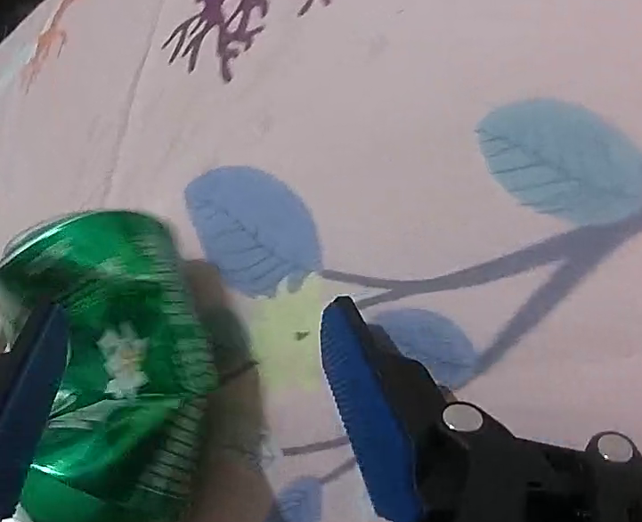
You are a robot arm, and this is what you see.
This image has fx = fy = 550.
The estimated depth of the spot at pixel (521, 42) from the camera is 5.1 inches.
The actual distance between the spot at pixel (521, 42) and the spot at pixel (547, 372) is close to 3.2 inches.
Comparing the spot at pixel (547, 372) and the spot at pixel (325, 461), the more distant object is the spot at pixel (325, 461).
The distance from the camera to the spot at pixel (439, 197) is 5.2 inches.
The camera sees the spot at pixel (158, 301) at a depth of 5.6 inches.
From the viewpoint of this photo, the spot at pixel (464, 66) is 5.4 inches away.
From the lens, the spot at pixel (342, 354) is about 4.4 inches away.
